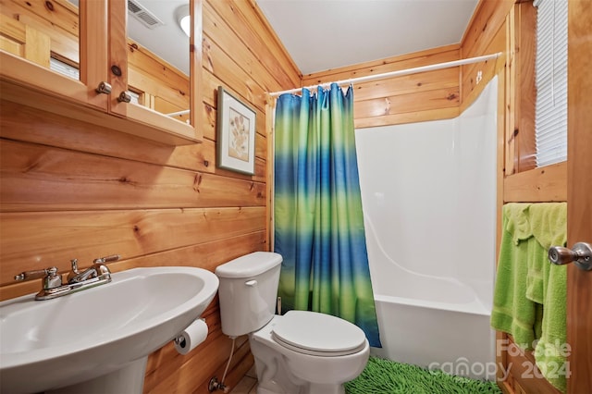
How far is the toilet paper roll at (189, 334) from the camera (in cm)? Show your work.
Opposite edges: (176, 350), (207, 323)
Actual size ≈ 14.6 cm
Size in pixels = sqrt((207 - 176)^2 + (350 - 323)^2) = 41 px
Focal length ≈ 230 px
Depth = focal length * actual size / size in pixels = 230 * 14.6 / 41 = 81.9 cm
